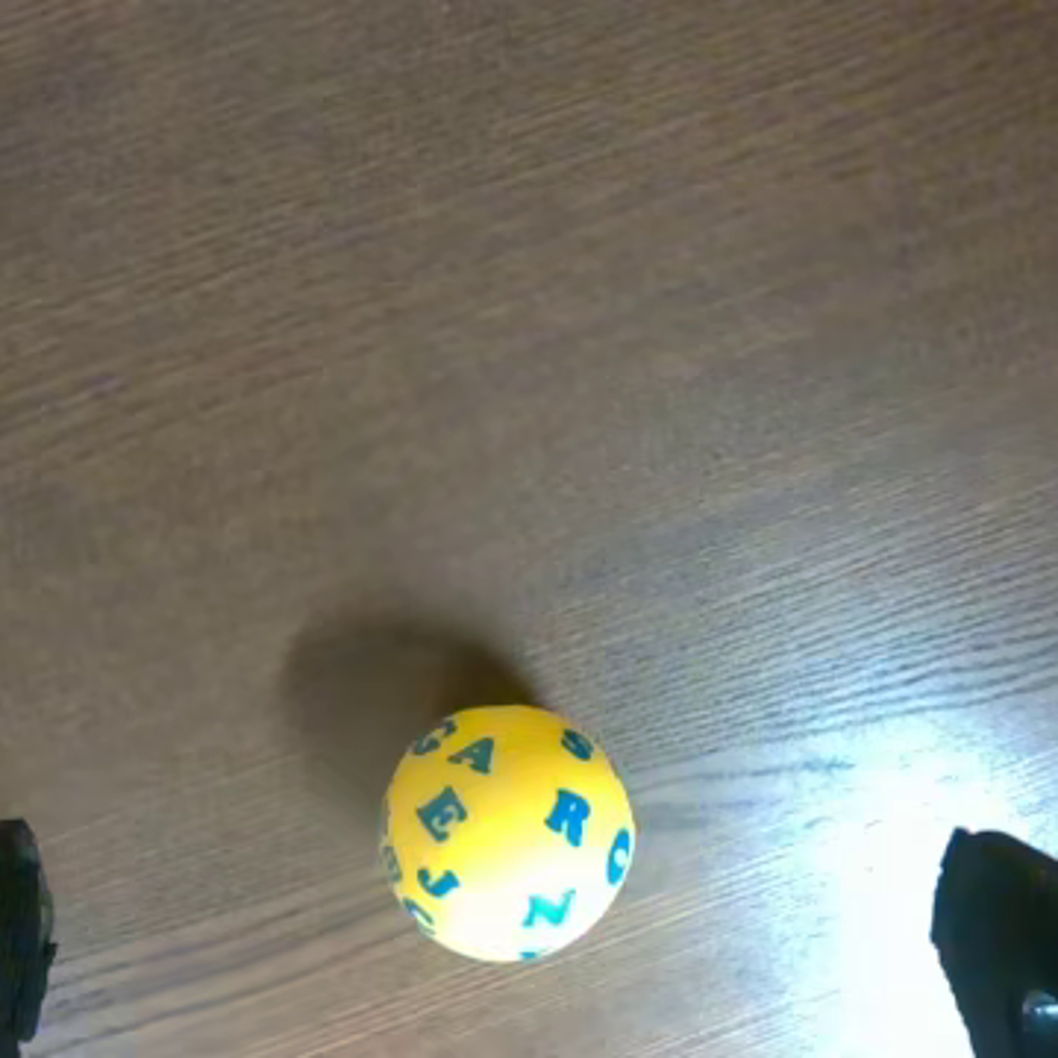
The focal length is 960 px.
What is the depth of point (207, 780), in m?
0.280
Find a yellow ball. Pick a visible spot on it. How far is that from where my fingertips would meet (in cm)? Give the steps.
Where the fingertips would meet: at (500, 876), depth ≈ 9.5 cm
Yellow ball: at (506, 824), depth ≈ 22.7 cm
Forward = object depth − fingertip depth = 22.7 − 9.5 = 13.2 cm
Right of the fingertips ≈ 0.1 cm
Down from the fingertips ≈ 3.6 cm
Distance = √(forward² + right² + down²) = √(13.2² + 0.1² + 3.6²) = 13.7 cm
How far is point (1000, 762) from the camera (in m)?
0.305
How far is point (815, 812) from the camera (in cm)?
30.1
